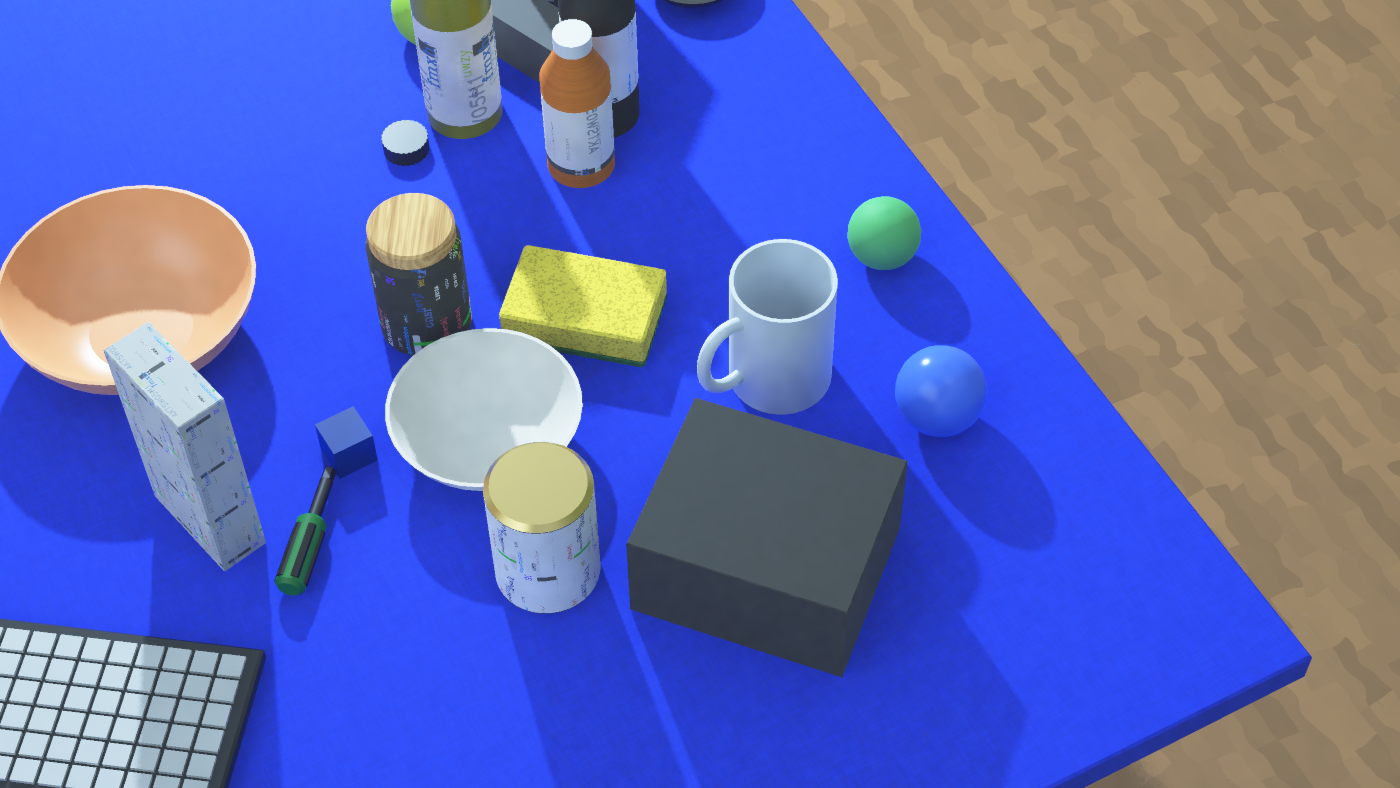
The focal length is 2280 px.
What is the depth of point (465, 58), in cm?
178.3
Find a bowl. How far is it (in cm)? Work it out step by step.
Position in the image: (480, 403)
Opposite edges: (396, 448), (565, 360)
Size in pixels = √((565 − 396)² + (448 − 360)²) = 191 px
Actual size ≈ 14.0 cm
Depth = focal length × actual size ÷ size in pixels = 2280 × 14.0 ÷ 191 = 167.1 cm
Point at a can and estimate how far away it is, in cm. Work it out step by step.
Position in the image: (543, 526)
Opposite edges: (490, 535), (596, 520)
Size in pixels = √((596 − 490)² + (535 − 520)²) = 107 px
Actual size ≈ 7.1 cm
Depth = focal length × actual size ÷ size in pixels = 2280 × 7.1 ÷ 107 = 151.3 cm
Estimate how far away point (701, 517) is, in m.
1.530
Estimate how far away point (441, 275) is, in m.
1.649
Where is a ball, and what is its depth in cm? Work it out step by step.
Position in the image: (884, 233)
Opposite edges: (884, 196), (884, 269)
Size in pixels = 269 − 196 = 73 px
Actual size ≈ 5.5 cm
Depth = focal length × actual size ÷ size in pixels = 2280 × 5.5 ÷ 73 = 171.8 cm
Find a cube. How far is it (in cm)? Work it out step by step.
Position in the image: (346, 442)
Opposite edges: (334, 416), (359, 468)
Size in pixels = √((359 − 334)² + (468 − 416)²) = 58 px
Actual size ≈ 4.2 cm
Depth = focal length × actual size ÷ size in pixels = 2280 × 4.2 ÷ 58 = 165.1 cm
